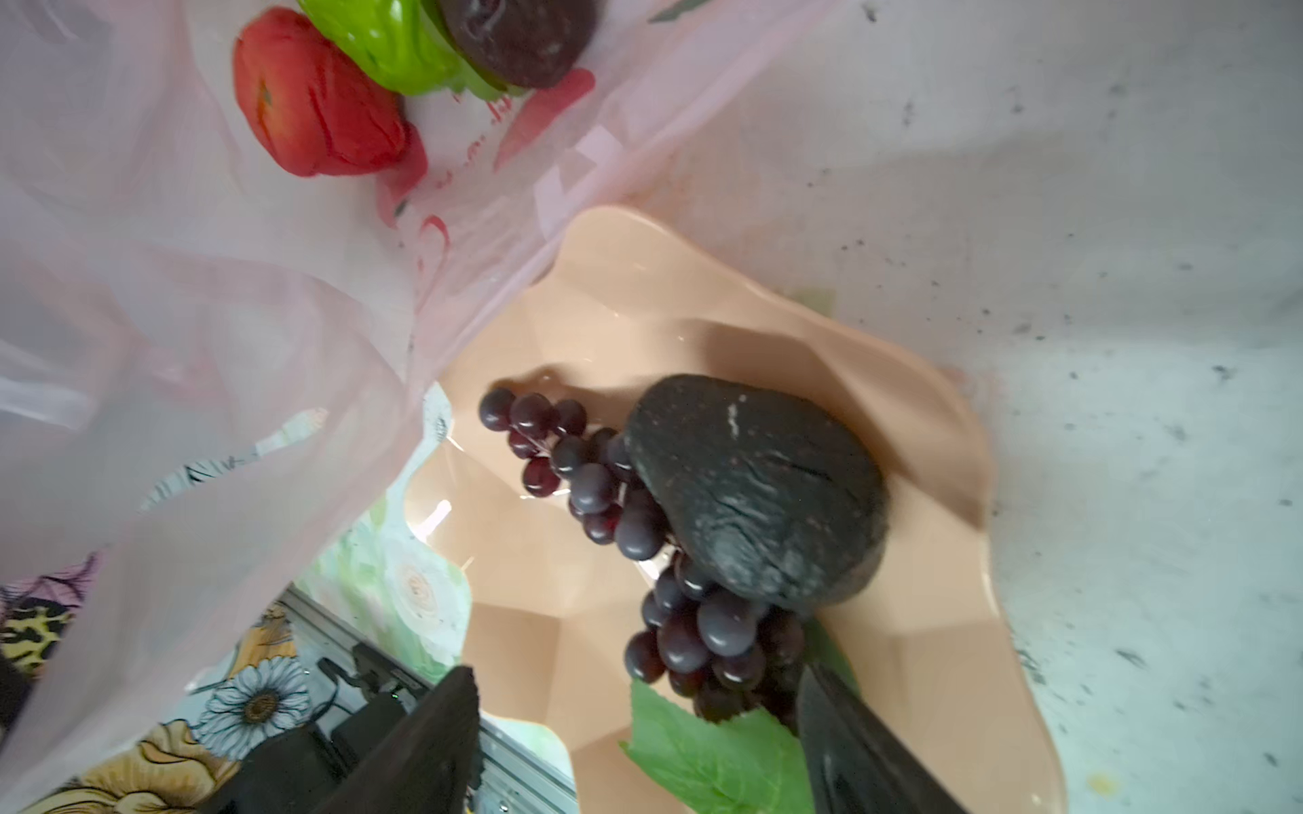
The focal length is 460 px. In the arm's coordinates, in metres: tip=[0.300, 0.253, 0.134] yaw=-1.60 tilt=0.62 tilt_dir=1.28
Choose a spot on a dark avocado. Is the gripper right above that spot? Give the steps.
Dark avocado: pixel (754, 494)
Going straight down, the gripper lands at: (717, 584)
Offset right in the picture ≈ 0.008 m
Offset up in the picture ≈ 0.027 m
Picture right, in the arm's axes = (cos(yaw), sin(yaw)) = (cos(-1.60), sin(-1.60)) = (-0.029, -1.000)
Picture up, in the arm's axes = (-sin(yaw), cos(yaw)) = (1.000, -0.029)
Move = offset right · picture right + offset up · picture up = 0.008 · (-0.029, -1.000) + 0.027 · (1.000, -0.029) = (0.027, -0.009) m
New position = tip + move = (0.300, 0.253) + (0.027, -0.009) = (0.327, 0.244) m
Distance to move = √(0.027² + (-0.009)²) = 0.028 m
Lined up (within 0.02 m)? 0.028 ≥ 0.02, so no
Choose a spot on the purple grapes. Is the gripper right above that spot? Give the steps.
Purple grapes: pixel (635, 521)
Going straight down, the gripper lands at: (717, 584)
Offset right in the picture ≈ -0.040 m
Offset up in the picture ≈ -0.002 m
Picture right, in the arm's axes = (cos(yaw), sin(yaw)) = (cos(-1.60), sin(-1.60)) = (-0.029, -1.000)
Picture up, in the arm's axes = (-sin(yaw), cos(yaw)) = (1.000, -0.029)
Move = offset right · picture right + offset up · picture up = -0.040 · (-0.029, -1.000) + (-0.002) · (1.000, -0.029) = (-0.001, 0.040) m
New position = tip + move = (0.300, 0.253) + (-0.001, 0.040) = (0.299, 0.293) m
Distance to move = √((-0.001)² + 0.040²) = 0.040 m
Lined up (within 0.02 m)? 0.040 ≥ 0.02, so no
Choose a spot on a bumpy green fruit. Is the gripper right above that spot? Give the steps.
Bumpy green fruit: pixel (387, 43)
Going straight down, the gripper lands at: (717, 584)
Offset right in the picture ≈ -0.171 m
Offset up in the picture ≈ 0.162 m
Picture right, in the arm's axes = (cos(yaw), sin(yaw)) = (cos(-1.60), sin(-1.60)) = (-0.029, -1.000)
Picture up, in the arm's axes = (-sin(yaw), cos(yaw)) = (1.000, -0.029)
Move = offset right · picture right + offset up · picture up = -0.171 · (-0.029, -1.000) + 0.162 · (1.000, -0.029) = (0.167, 0.166) m
New position = tip + move = (0.300, 0.253) + (0.167, 0.166) = (0.467, 0.419) m
Distance to move = √(0.167² + 0.166²) = 0.235 m
Lined up (within 0.02 m)? 0.235 ≥ 0.02, so no
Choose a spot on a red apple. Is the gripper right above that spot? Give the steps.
Red apple: pixel (317, 99)
Going straight down, the gripper lands at: (717, 584)
Offset right in the picture ≈ -0.231 m
Offset up in the picture ≈ 0.152 m
Picture right, in the arm's axes = (cos(yaw), sin(yaw)) = (cos(-1.60), sin(-1.60)) = (-0.029, -1.000)
Picture up, in the arm's axes = (-sin(yaw), cos(yaw)) = (1.000, -0.029)
Move = offset right · picture right + offset up · picture up = -0.231 · (-0.029, -1.000) + 0.152 · (1.000, -0.029) = (0.159, 0.227) m
New position = tip + move = (0.300, 0.253) + (0.159, 0.227) = (0.459, 0.480) m
Distance to move = √(0.159² + 0.227²) = 0.277 m
Lined up (within 0.02 m)? 0.277 ≥ 0.02, so no
